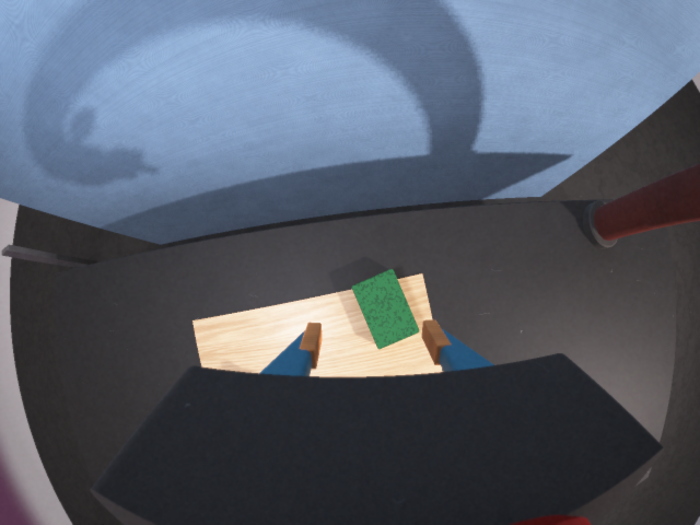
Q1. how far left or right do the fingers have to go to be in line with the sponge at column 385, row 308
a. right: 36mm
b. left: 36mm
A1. a.

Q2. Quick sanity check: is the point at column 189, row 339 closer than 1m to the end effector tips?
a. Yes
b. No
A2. a.

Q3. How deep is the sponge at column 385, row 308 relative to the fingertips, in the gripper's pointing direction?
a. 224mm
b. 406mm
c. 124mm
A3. a.

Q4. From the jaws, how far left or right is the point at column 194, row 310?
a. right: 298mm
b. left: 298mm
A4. b.

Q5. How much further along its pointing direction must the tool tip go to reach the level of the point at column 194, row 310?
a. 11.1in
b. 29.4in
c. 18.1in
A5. a.

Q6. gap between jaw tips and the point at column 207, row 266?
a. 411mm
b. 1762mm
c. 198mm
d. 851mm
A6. a.

